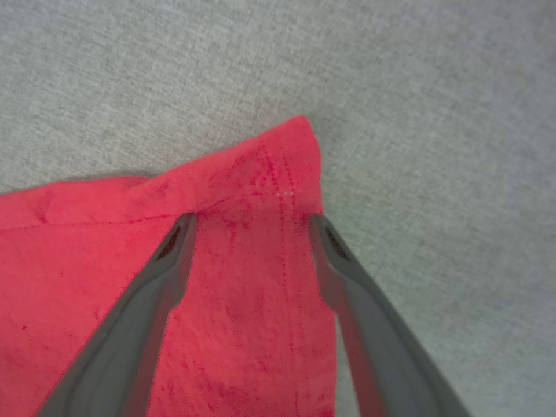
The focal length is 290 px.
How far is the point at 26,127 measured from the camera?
0.10 meters

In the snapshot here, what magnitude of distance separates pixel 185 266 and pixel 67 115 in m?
0.07

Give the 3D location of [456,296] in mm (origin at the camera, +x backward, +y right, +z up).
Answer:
(-127, 76, -37)

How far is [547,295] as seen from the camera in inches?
5.17

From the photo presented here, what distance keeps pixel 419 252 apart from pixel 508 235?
0.04 m

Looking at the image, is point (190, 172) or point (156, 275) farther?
point (190, 172)

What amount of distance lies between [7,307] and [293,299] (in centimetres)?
12.8

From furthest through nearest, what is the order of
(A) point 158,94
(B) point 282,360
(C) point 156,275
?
(B) point 282,360 > (A) point 158,94 > (C) point 156,275

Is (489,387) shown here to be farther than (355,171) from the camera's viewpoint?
Yes

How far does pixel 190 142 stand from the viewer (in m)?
0.10

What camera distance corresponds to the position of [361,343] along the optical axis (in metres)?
0.07

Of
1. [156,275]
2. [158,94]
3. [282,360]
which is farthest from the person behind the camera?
[282,360]

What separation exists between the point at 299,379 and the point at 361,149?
4.06 inches

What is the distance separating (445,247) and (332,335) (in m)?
0.06

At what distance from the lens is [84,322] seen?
0.12 meters

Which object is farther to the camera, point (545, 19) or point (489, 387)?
point (489, 387)

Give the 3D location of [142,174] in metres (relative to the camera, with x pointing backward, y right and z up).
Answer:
(-0.104, -0.052, 0.013)

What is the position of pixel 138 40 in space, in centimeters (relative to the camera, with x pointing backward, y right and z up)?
(-9.3, -4.9, 5.9)

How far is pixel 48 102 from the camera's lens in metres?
0.10

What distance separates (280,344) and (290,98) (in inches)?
3.98

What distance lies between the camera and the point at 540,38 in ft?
0.35

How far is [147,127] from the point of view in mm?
100

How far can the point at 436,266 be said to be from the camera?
123 mm
